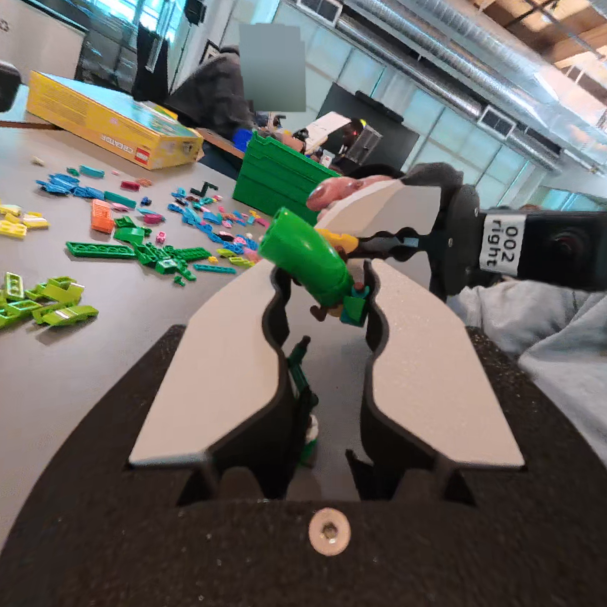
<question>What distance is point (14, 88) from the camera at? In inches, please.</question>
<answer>The camera is 13.5 inches from point (14, 88).</answer>
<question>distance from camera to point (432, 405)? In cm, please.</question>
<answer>I'd say 7.1 centimetres.</answer>
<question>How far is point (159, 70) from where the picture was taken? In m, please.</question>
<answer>Depth: 2.019 metres.</answer>
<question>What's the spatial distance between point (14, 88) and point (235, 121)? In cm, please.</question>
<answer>Straight line: 185.8 centimetres.</answer>
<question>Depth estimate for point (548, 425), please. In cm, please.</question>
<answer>Roughly 6.7 centimetres from the viewpoint.</answer>
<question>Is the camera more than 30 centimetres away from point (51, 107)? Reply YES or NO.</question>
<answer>YES.</answer>
